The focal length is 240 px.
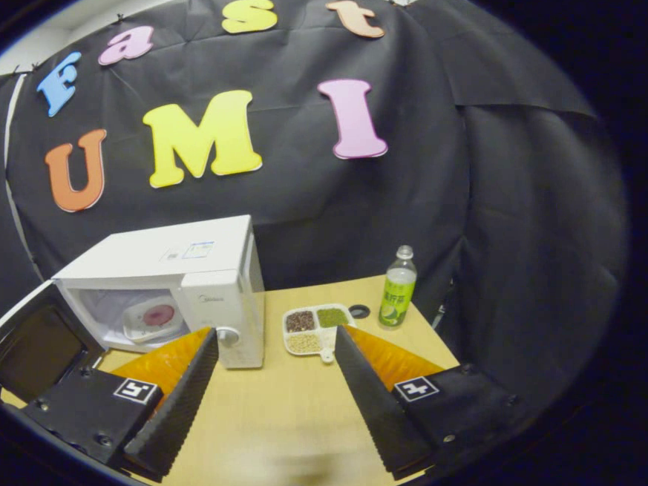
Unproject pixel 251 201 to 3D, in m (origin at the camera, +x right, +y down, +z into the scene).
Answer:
(-0.215, -0.143, 0.684)

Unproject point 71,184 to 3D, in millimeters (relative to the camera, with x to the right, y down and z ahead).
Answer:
(-793, -222, 418)

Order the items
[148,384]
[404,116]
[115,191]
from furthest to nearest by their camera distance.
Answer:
1. [404,116]
2. [115,191]
3. [148,384]

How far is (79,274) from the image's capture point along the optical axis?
263mm

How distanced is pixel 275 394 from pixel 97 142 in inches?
34.82

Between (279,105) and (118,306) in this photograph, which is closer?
(118,306)

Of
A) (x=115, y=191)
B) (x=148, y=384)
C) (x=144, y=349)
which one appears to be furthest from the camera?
(x=115, y=191)

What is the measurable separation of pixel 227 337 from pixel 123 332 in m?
0.317

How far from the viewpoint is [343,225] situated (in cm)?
77.1

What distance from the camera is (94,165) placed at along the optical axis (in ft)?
1.428

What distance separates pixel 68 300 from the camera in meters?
0.256

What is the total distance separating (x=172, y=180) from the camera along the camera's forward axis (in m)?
0.572

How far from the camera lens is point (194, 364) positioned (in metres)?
0.086

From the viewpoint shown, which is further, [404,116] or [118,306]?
[404,116]

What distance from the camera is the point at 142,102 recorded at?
0.439 meters

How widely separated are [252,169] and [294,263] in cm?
36.5

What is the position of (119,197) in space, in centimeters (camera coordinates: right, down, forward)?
(-60.3, -15.8, 51.1)

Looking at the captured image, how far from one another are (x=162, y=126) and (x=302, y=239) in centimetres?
59.7

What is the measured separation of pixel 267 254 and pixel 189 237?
33.4cm

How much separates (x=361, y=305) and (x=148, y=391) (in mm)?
570

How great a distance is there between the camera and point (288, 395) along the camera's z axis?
0.340 metres

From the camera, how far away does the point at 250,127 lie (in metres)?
0.618

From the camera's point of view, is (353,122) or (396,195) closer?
(353,122)
